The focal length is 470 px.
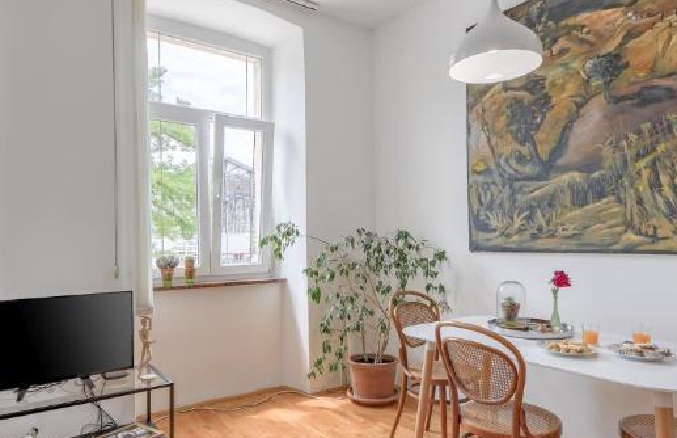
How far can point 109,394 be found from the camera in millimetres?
2272

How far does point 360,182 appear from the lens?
3.98 m

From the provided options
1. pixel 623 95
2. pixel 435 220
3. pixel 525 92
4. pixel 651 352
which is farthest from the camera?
pixel 435 220

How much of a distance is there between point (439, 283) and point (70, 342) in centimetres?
238

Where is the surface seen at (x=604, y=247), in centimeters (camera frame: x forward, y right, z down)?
(249, 139, 16)

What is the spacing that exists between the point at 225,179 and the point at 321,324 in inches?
53.7

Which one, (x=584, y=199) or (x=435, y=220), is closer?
(x=584, y=199)

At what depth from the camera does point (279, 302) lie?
383 cm

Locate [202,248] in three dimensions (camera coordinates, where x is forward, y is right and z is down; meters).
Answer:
(3.54, -1.04, 0.24)

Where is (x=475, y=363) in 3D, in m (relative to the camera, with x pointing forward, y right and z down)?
(1.81, 0.53, 0.57)

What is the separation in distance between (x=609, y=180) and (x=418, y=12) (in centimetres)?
200

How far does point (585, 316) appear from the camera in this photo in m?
2.58

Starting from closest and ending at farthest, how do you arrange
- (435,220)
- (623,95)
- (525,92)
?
(623,95), (525,92), (435,220)

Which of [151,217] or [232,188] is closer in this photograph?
[151,217]

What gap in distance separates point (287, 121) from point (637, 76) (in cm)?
240

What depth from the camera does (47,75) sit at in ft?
8.60

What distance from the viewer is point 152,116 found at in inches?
131

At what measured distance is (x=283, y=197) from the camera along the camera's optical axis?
3.87 m

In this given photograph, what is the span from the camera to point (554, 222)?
2.72 meters

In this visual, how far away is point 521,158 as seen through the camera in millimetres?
2894

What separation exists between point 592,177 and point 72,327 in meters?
2.81

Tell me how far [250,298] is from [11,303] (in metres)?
1.73

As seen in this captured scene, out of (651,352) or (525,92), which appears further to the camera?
(525,92)
